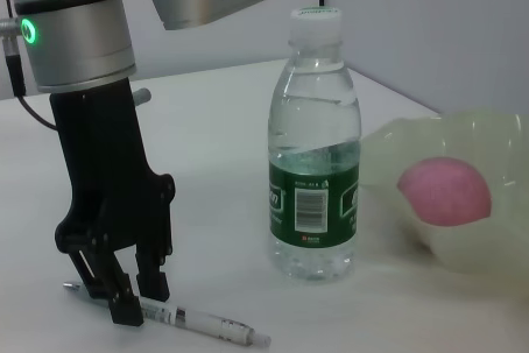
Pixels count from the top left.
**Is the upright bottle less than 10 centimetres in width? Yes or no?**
yes

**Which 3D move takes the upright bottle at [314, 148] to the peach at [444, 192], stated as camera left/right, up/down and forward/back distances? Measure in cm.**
right: 9.6 centimetres, down: 3.0 centimetres, forward: 4.7 centimetres

